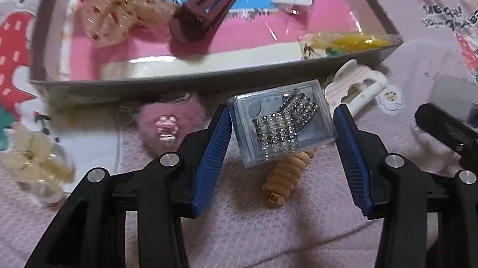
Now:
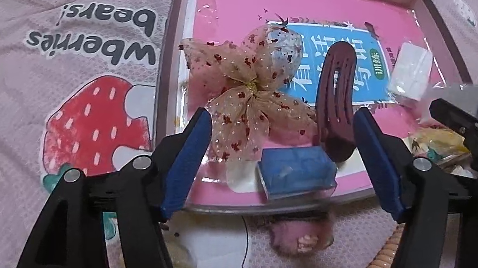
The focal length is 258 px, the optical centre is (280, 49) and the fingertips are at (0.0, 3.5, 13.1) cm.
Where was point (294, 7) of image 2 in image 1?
out of view
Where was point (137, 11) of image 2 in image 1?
out of view
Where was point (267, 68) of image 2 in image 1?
out of view
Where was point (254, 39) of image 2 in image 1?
out of view
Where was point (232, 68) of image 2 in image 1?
out of view
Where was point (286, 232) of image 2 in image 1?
[144, 115]
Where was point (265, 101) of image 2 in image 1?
[130, 1]
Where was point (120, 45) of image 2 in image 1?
out of view
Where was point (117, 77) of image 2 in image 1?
[23, 12]
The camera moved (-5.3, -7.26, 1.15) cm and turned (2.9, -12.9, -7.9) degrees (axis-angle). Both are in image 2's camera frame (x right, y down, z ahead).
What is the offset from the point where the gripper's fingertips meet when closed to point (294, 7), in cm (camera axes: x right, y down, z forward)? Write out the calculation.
Match in image 1: out of view, so can't triangulate
Estimated depth ≈ 26.1 cm
Right of the camera ≈ 1.4 cm
Down from the camera ≈ -4.4 cm
From the fingertips = (right, down, depth) − fingertips = (1.4, -4.4, 26.1) − (0.0, 3.5, 13.1) = (1.4, -7.9, 13.0) cm
Would closing now pinch that exact spot? no
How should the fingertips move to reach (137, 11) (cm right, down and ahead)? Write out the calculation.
Match in image 1: out of view, so can't triangulate
Estimated depth ≈ 19.4 cm
Right of the camera ≈ -12.3 cm
Down from the camera ≈ -3.3 cm
From the fingertips = (right, down, depth) − fingertips = (-12.3, -3.3, 19.4) − (0.0, 3.5, 13.1) = (-12.3, -6.8, 6.3) cm
Would closing now pinch that exact spot? no
